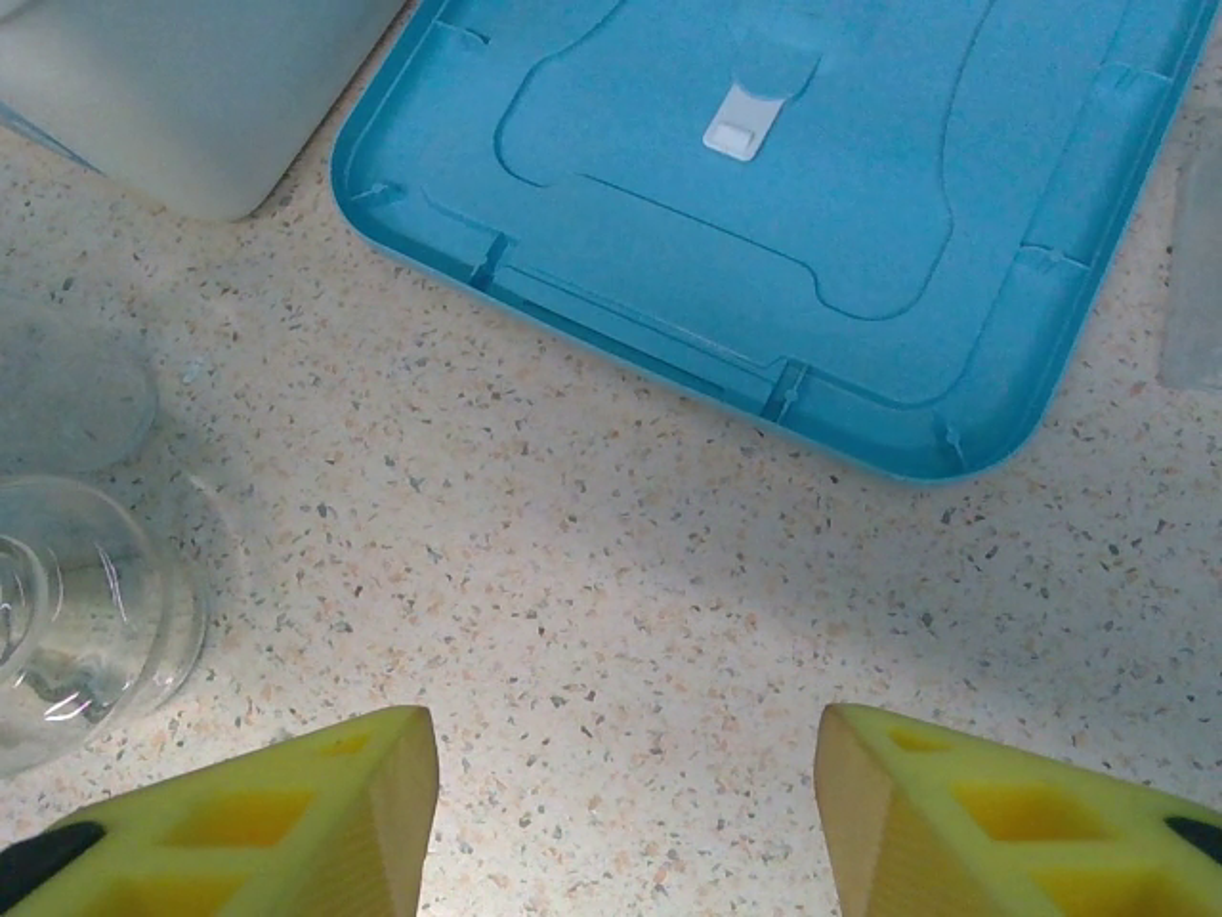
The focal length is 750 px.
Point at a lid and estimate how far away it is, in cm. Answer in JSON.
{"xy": [802, 230], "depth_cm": 24.5}
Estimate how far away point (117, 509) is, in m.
0.216
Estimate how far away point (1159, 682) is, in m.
0.207
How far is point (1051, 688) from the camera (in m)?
0.209
